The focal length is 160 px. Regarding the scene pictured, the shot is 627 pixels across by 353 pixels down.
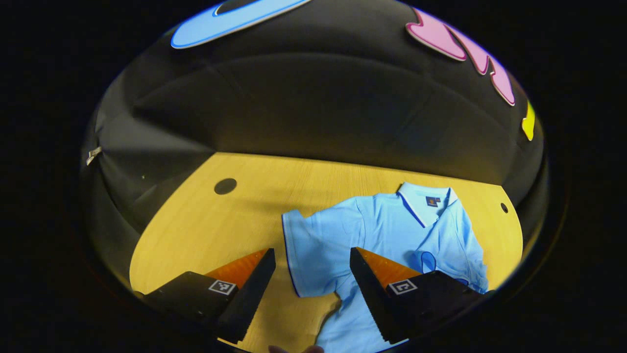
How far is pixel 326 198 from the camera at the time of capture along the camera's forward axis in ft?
0.92

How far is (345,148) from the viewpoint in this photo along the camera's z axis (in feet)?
0.98

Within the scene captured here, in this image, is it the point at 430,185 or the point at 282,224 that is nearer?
the point at 282,224

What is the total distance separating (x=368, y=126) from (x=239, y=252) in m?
0.30

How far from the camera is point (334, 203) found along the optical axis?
273 mm

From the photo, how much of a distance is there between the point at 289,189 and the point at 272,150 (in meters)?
0.11

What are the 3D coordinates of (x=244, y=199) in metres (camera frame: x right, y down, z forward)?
(-0.128, 0.043, 0.270)

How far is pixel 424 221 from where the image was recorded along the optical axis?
22.6 centimetres

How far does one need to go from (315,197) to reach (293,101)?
0.626 ft

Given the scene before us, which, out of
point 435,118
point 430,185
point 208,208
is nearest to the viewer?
point 435,118

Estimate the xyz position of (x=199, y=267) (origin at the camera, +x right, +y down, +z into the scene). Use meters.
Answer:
(-0.171, 0.151, 0.151)

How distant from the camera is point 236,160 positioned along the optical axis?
35.8 centimetres

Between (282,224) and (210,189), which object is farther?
(210,189)

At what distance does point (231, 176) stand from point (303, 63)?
0.29 metres

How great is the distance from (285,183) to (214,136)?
21.4 centimetres

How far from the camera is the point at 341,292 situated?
0.14m

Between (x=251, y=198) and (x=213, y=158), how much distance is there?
215mm

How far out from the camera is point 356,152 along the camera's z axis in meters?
0.30

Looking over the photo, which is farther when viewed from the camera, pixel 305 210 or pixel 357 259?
pixel 305 210

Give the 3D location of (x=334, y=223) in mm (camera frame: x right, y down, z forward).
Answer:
(36, 82, 242)

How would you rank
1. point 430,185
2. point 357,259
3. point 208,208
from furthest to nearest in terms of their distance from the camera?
point 430,185 → point 208,208 → point 357,259

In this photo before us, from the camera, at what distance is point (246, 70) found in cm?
16.3

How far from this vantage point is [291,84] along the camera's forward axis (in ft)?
0.61
